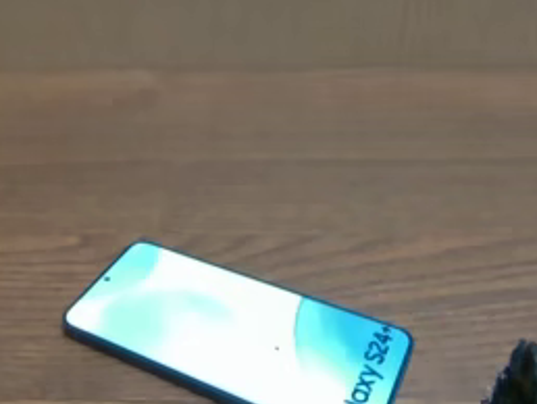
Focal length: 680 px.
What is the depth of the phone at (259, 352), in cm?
32.5
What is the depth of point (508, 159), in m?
0.471
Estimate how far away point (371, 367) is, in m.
0.301
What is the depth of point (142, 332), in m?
0.325
